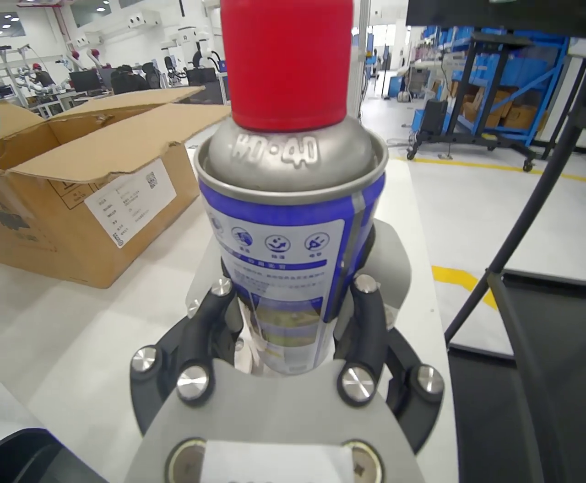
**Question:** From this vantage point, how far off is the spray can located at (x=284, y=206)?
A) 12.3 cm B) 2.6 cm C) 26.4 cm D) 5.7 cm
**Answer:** D

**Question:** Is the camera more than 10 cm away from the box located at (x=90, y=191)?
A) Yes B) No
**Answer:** A

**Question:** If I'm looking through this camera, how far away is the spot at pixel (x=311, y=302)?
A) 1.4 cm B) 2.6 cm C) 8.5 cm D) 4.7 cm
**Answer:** C

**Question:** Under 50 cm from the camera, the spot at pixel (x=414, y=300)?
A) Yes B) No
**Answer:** A

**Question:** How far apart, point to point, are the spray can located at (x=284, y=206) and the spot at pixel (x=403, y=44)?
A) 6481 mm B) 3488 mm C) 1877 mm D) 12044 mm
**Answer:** A

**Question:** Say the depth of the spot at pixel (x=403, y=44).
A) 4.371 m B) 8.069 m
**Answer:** A

